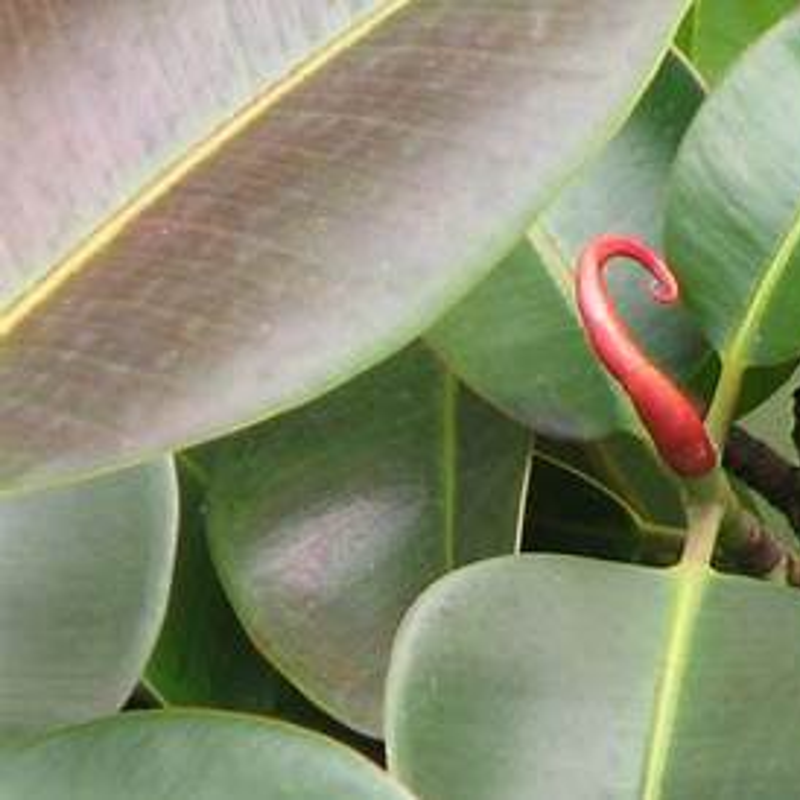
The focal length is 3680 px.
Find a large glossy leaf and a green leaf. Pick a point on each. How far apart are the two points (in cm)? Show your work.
Large glossy leaf: pixel (357, 521), depth: about 118.5 cm
Green leaf: pixel (550, 296), depth: about 120.3 cm
Offset across the image: about 9.5 cm
Depth offset = 120.3 - 118.5 = 1.8 cm
Distance = sqrt(offset across the image^2 + depth offset^2) = sqrt(9.5^2 + 1.8^2) = 9.7 cm
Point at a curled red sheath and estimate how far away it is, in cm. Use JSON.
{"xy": [635, 360], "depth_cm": 109.9}
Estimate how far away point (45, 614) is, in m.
1.119
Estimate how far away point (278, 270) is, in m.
1.003
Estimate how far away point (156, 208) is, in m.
1.033
